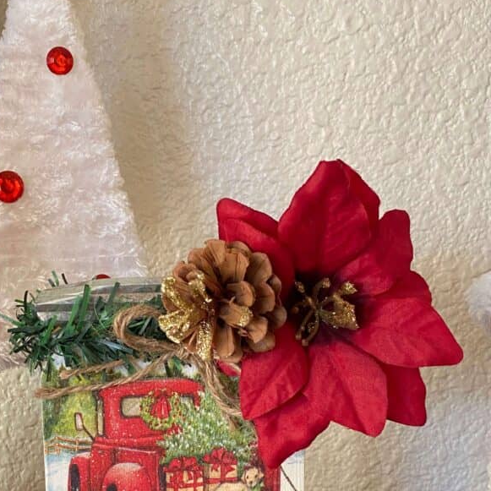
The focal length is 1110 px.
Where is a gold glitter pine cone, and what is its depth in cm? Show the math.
Location: (223, 302)
Edge pixels: (164, 306), (280, 297)
Apparent size = √((280 - 164)² + (306 - 297)²) = 116 px
Real size ≈ 4.1 cm
Depth = focal length × real size / apparent size = 1110 × 4.1 / 116 = 39.2 cm
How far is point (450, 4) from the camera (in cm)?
50.8
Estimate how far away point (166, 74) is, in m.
0.524
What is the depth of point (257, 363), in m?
0.402
